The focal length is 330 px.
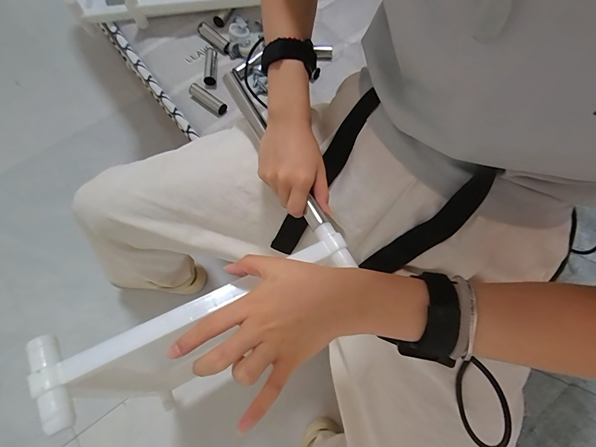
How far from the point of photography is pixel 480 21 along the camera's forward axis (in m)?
0.187

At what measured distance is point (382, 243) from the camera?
0.395m

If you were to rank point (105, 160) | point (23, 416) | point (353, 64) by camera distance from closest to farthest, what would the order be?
point (353, 64)
point (23, 416)
point (105, 160)

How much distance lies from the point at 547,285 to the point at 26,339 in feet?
3.562

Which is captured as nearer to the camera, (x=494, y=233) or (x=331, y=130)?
(x=494, y=233)

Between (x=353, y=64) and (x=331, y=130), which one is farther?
(x=353, y=64)

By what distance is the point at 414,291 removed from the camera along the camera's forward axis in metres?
0.244

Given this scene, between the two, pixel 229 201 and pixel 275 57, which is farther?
pixel 229 201

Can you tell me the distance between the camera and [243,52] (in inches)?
25.05

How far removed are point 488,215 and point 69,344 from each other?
1022mm

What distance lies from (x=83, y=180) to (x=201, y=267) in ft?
1.915

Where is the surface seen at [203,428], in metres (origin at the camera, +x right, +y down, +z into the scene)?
(-0.227, 0.492, 0.786)

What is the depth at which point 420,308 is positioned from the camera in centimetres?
23.7

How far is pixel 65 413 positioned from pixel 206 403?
627 millimetres

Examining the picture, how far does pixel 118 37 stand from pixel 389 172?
25.55 inches

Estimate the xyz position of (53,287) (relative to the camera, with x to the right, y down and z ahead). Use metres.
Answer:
(-0.694, 0.181, 0.927)

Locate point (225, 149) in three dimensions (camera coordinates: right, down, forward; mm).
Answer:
(-102, -103, 459)

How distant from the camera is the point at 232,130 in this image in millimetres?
485

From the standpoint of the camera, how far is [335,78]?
633mm

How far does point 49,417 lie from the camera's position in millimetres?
247

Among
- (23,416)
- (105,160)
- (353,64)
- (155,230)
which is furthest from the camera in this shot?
(105,160)

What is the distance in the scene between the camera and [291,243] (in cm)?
46.8

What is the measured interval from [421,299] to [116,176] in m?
0.428
